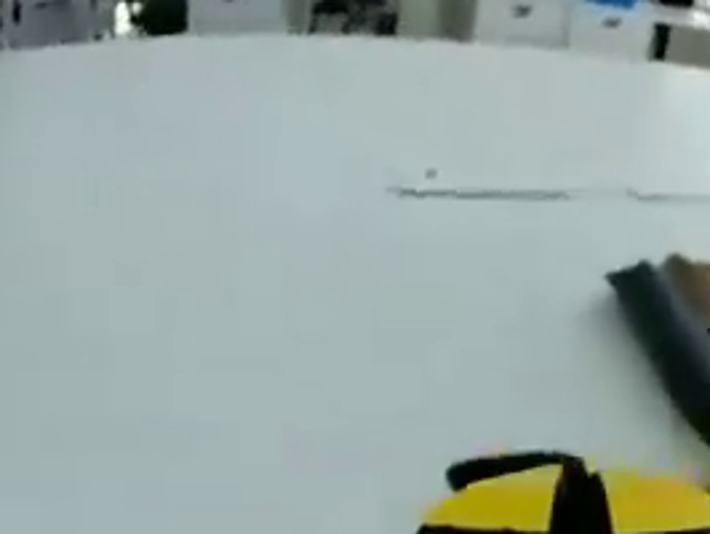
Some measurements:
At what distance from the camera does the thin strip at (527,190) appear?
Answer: I'd estimate 39.4 centimetres.
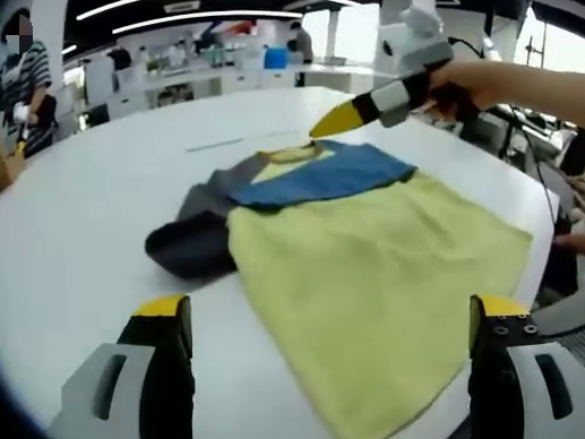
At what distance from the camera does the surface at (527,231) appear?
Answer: I'd estimate 24.4 centimetres.
